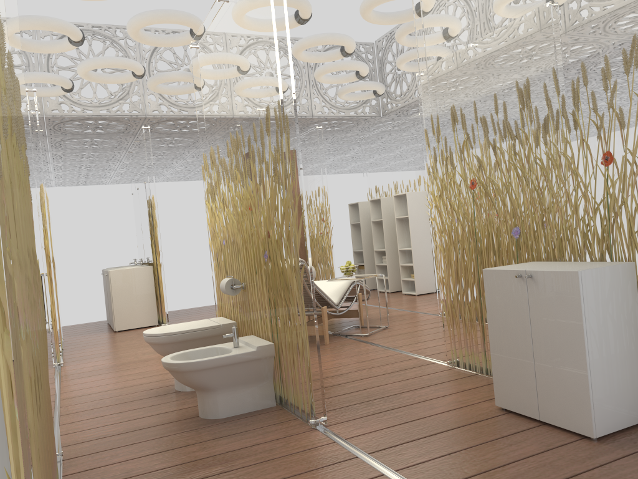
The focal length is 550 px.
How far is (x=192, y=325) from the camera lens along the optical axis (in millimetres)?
3919

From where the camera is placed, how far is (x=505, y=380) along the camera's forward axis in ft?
9.12

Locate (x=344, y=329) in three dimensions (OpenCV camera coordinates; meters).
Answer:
(0.25, 0.90, 5.54)

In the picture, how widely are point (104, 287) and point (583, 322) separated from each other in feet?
23.3

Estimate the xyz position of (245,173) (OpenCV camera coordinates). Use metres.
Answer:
(-0.45, -0.41, 3.43)

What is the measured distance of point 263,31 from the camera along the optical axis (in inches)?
116

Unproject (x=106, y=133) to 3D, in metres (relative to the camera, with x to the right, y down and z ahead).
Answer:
(-3.16, -1.57, 8.20)

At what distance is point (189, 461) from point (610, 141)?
244cm

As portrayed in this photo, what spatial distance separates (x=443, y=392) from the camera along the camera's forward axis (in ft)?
10.6

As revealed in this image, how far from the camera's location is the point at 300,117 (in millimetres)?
8396

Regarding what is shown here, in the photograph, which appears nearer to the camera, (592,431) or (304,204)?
(592,431)

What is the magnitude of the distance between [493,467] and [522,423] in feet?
1.68

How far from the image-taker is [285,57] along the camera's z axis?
288 cm

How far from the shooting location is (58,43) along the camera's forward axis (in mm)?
5308

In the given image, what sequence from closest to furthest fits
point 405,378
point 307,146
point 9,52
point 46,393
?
point 9,52, point 46,393, point 405,378, point 307,146

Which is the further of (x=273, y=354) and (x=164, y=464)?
(x=273, y=354)

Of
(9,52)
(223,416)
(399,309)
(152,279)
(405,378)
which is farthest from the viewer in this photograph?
(152,279)

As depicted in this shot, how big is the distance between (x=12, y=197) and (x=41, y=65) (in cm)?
664

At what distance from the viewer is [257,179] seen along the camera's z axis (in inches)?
127

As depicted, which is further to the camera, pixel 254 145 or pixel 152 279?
pixel 152 279

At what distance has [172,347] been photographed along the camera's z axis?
3751 mm

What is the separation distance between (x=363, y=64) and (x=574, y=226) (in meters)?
4.73

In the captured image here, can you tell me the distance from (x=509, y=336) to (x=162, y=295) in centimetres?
537
